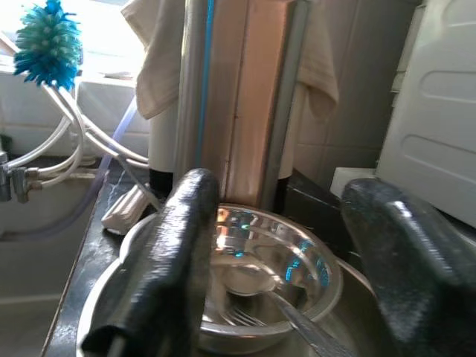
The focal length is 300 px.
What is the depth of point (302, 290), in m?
0.213
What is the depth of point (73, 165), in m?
0.357
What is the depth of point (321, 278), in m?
0.203
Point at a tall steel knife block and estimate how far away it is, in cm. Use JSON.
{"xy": [245, 72], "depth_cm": 26.6}
